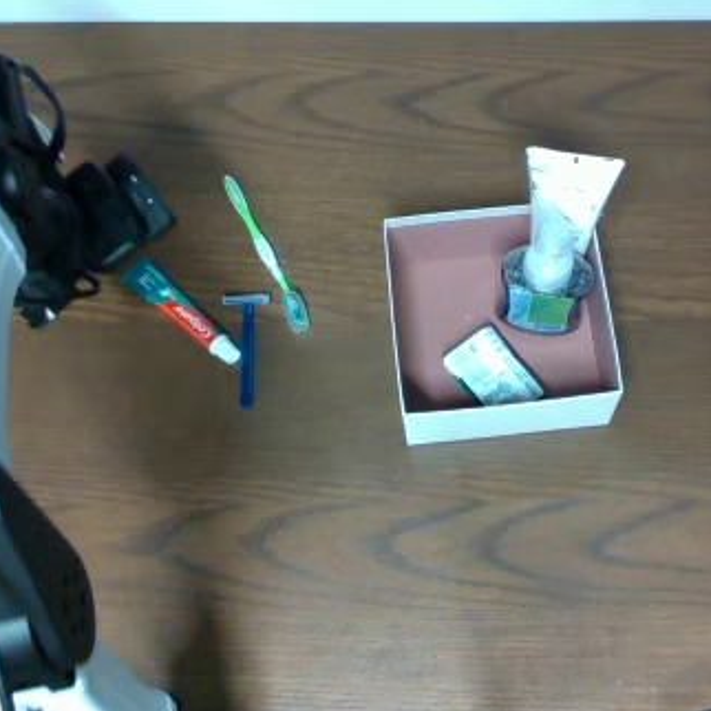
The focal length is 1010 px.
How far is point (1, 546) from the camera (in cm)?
43.7
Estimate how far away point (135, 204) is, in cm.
75.3
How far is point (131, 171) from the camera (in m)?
0.76
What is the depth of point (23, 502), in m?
0.46
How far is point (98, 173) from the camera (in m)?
0.73
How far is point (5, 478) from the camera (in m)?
0.45
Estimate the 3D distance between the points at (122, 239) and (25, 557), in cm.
34.0
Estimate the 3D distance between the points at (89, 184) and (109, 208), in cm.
2.4
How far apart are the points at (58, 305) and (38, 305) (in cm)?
4.7
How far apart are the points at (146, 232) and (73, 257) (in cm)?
6.1
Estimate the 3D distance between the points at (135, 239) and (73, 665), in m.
0.35
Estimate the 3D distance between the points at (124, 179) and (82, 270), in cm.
7.8
